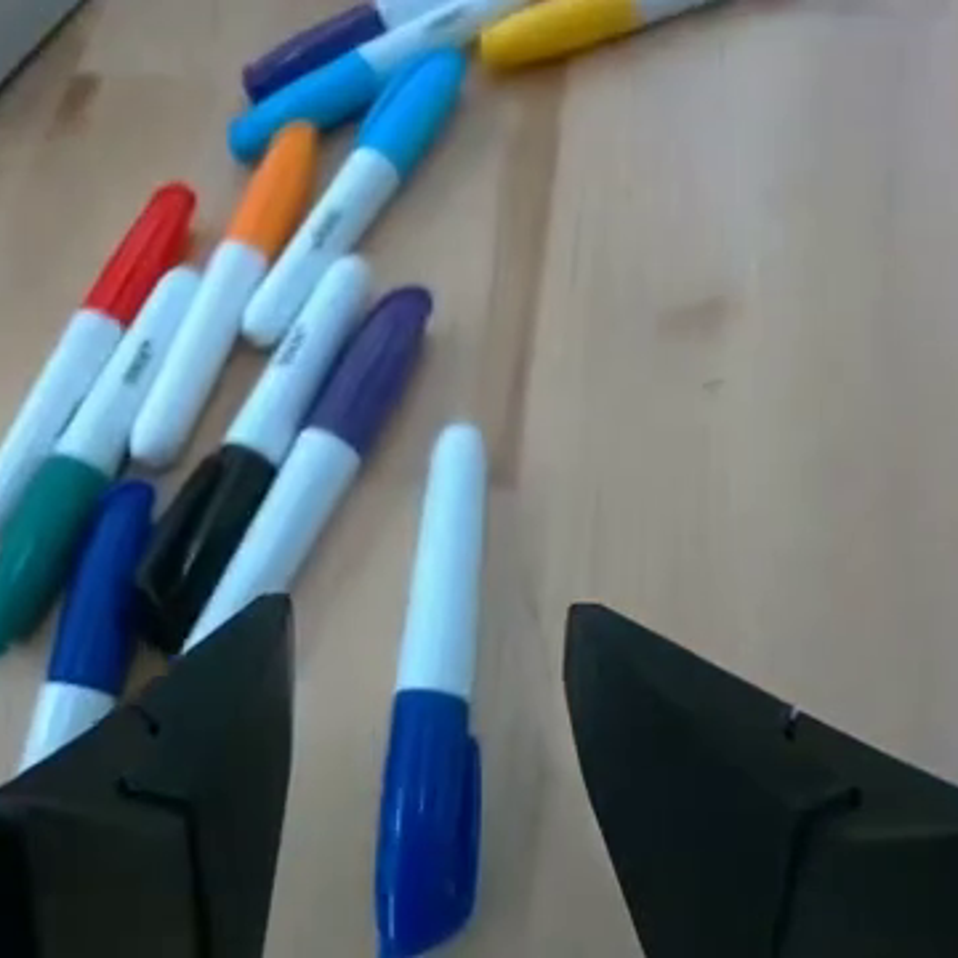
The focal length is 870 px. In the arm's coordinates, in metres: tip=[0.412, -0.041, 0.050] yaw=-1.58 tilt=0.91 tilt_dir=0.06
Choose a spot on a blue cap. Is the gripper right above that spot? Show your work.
Blue cap: pixel (421, 703)
Where the gripper would land: (444, 704)
Offset right in the image ≈ -0.003 m
Offset up in the image ≈ 0.001 m
Image right, in the arm's axes = (cos(yaw), sin(yaw)) = (cos(-1.58), sin(-1.58)) = (-0.009, -1.000)
Image up, in the arm's axes = (-sin(yaw), cos(yaw)) = (1.000, -0.009)
Move = offset right × image right + offset up × image up = -0.003 × (-0.009, -1.000) + 0.001 × (1.000, -0.009) = (0.001, 0.003) m
Target = tip + move = (0.412, -0.041) + (0.001, 0.003) = (0.413, -0.038) m
Length of the move = √(0.001² + 0.003²) = 0.003 m
Lined up (within 0.02 m)? 0.003 < 0.02, so yes
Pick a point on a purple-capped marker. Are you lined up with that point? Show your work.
Purple-capped marker: pixel (315, 440)
Where the gripper would land: (444, 704)
Offset right in the image ≈ -0.020 m
Offset up in the image ≈ 0.049 m
Image right, in the arm's axes = (cos(yaw), sin(yaw)) = (cos(-1.58), sin(-1.58)) = (-0.009, -1.000)
Image up, in the arm's axes = (-sin(yaw), cos(yaw)) = (1.000, -0.009)
Move = offset right × image right + offset up × image up = -0.020 × (-0.009, -1.000) + 0.049 × (1.000, -0.009) = (0.049, 0.020) m
Target = tip + move = (0.412, -0.041) + (0.049, 0.020) = (0.461, -0.021) m
Length of the move = √(0.049² + 0.020²) = 0.053 m
Lined up (within 0.02 m)? 0.053 ≥ 0.02, so no
